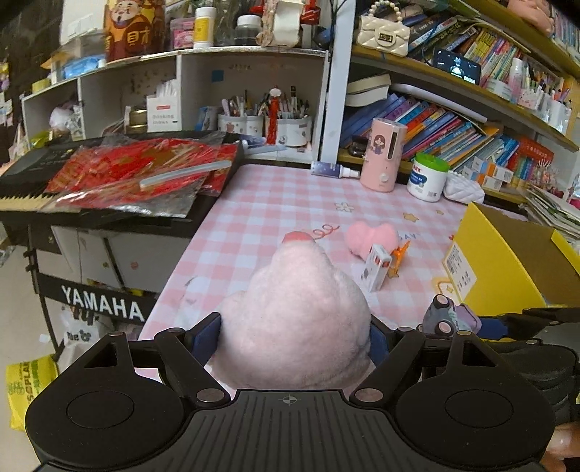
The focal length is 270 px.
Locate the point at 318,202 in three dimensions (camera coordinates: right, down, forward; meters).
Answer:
(0.054, -0.095, 0.531)

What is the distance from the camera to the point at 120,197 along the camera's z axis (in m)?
0.372

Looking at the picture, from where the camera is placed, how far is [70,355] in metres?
0.727

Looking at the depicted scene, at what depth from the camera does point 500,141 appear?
0.639 meters

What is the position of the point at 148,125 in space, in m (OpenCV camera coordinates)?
(-0.447, -0.391, 0.702)

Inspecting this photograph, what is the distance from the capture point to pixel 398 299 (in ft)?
1.097

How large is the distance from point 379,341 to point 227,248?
308 mm

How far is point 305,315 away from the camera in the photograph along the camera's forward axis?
0.108 metres

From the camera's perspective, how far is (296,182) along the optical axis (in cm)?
60.1

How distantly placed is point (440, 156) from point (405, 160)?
0.124m

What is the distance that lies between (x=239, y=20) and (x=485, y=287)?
32.67 inches

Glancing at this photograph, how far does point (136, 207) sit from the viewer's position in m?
0.357

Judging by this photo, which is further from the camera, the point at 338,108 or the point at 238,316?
the point at 338,108

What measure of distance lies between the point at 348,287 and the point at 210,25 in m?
0.765

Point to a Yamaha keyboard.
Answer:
(43, 170)

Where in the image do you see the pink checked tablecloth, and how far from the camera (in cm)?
(253, 217), 46.2 cm

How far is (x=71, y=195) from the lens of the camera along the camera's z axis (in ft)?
1.252

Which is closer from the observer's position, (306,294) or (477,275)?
(306,294)

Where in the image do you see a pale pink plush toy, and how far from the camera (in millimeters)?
(293, 320), 107 millimeters

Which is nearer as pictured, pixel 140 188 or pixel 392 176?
pixel 140 188
